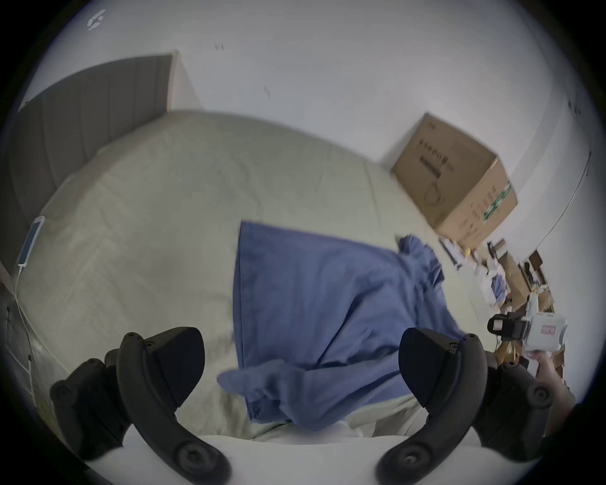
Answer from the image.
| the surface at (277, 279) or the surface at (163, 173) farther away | The surface at (163, 173) |
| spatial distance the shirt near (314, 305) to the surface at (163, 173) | 0.472 metres |
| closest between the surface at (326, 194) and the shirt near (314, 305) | The shirt near (314, 305) |
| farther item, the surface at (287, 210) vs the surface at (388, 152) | The surface at (388, 152) |
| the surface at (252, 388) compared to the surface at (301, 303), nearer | The surface at (252, 388) |
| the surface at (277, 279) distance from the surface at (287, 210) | 0.181 metres |
